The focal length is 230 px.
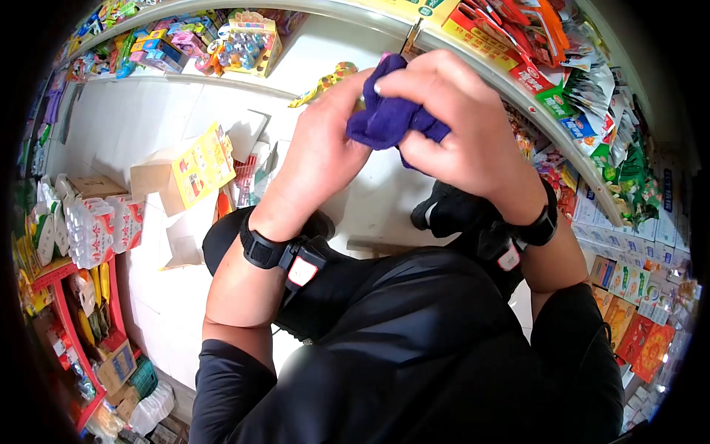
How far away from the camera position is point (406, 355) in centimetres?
20.8

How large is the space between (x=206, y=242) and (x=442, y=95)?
37.7 centimetres

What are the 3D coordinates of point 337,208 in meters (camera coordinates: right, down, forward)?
(-0.082, -0.066, 0.825)

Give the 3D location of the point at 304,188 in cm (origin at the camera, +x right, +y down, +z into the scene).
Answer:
(-4.8, -3.3, 19.3)

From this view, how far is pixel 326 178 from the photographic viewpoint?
0.191m

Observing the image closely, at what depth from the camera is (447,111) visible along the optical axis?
117 mm

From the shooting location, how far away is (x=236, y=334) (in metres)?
0.224

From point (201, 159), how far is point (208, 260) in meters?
0.555

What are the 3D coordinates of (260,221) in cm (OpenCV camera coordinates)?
(-9.7, -0.4, 20.7)

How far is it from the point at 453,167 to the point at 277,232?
0.539 feet

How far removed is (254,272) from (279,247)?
1.70 inches

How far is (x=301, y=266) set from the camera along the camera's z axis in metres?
0.228

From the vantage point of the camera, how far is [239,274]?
0.222 m

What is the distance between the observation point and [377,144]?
0.500 feet

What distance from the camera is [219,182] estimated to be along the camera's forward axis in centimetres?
66.2

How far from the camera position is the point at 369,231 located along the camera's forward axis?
847mm

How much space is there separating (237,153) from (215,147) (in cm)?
11.9
